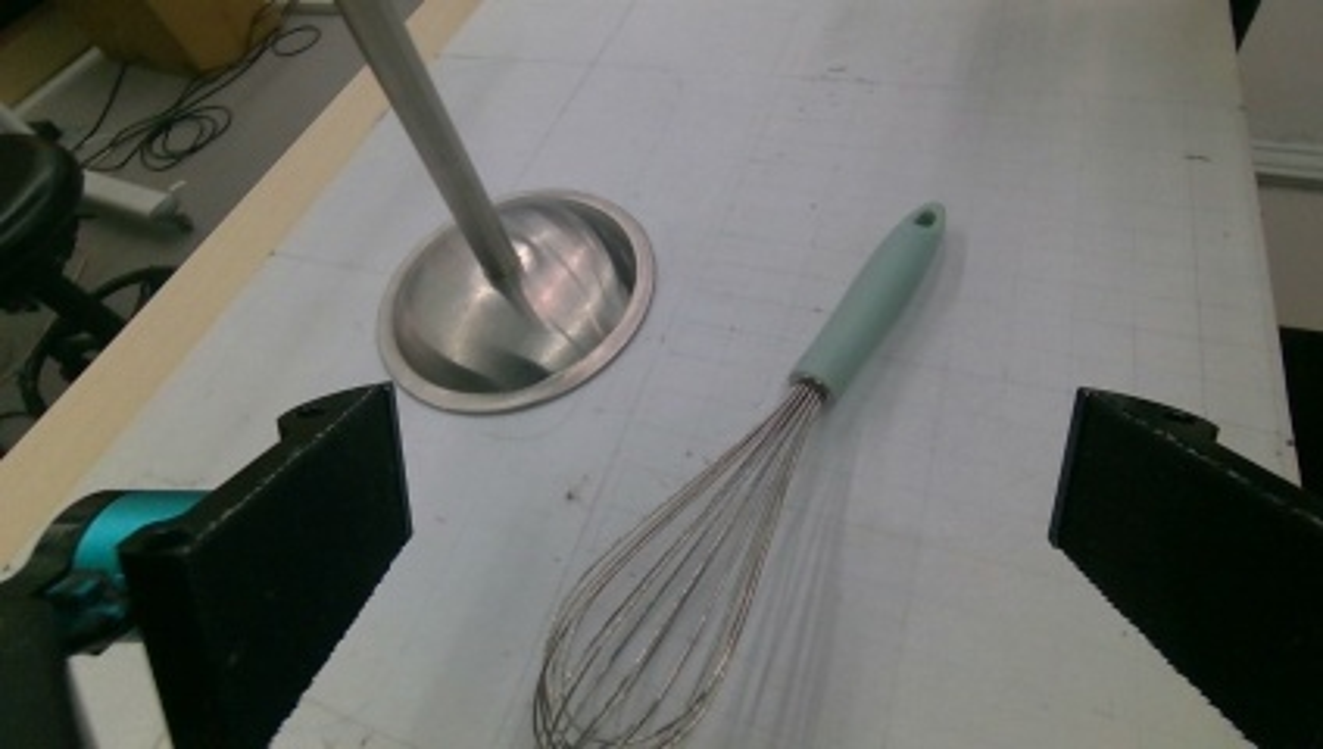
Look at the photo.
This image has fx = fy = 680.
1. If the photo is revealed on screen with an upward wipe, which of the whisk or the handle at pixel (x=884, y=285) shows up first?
the whisk
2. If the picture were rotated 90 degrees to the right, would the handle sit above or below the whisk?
below
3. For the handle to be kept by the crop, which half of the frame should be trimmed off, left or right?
left
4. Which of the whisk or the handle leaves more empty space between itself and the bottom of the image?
the handle
